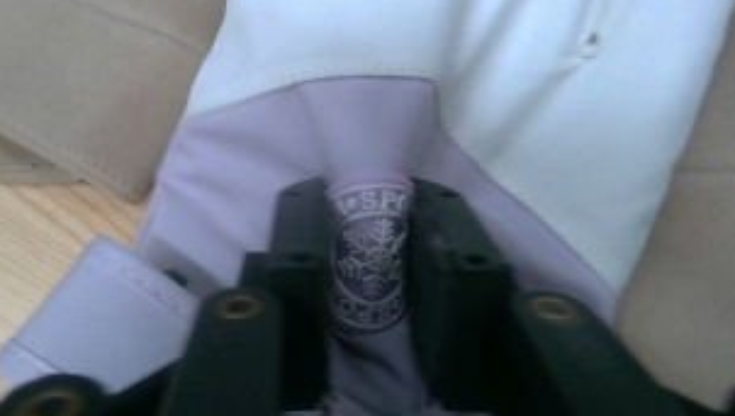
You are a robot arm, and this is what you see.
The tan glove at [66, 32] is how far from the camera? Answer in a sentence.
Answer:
The depth at the tan glove at [66, 32] is 149 millimetres.
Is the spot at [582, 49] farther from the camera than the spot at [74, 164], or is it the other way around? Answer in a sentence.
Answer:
Ranking the spot at [582, 49] and the spot at [74, 164] by depth, the farther comes out as the spot at [74, 164].
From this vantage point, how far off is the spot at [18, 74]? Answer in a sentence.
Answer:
The range from the camera to the spot at [18, 74] is 143 millimetres.
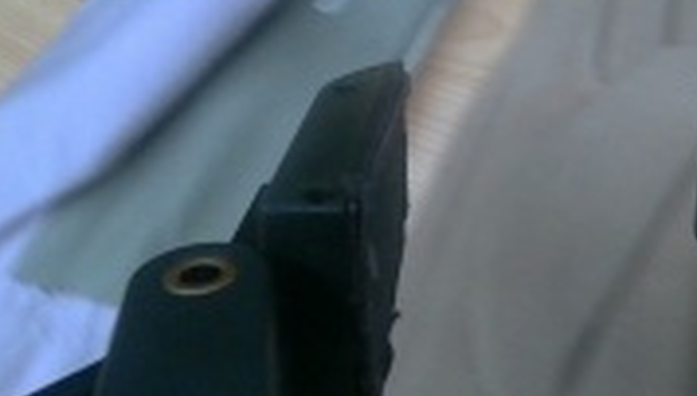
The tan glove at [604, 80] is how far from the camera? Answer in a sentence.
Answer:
The depth at the tan glove at [604, 80] is 221 millimetres.
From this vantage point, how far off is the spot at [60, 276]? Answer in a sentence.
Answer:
The range from the camera to the spot at [60, 276] is 218 millimetres.
